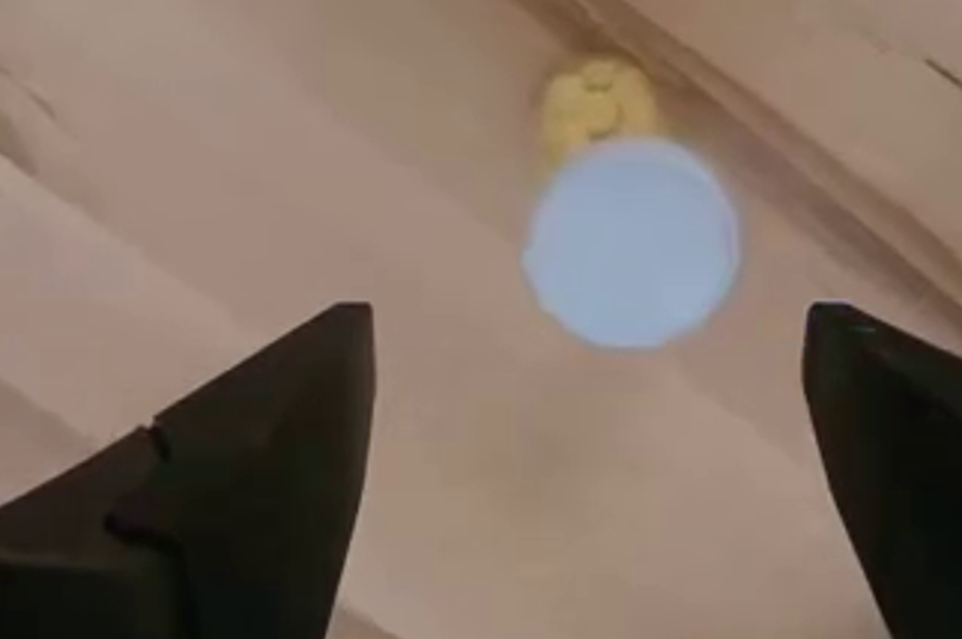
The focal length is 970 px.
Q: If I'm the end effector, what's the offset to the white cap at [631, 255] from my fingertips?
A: Right by 0 centimetres / up by 1 centimetre / forward by 1 centimetre
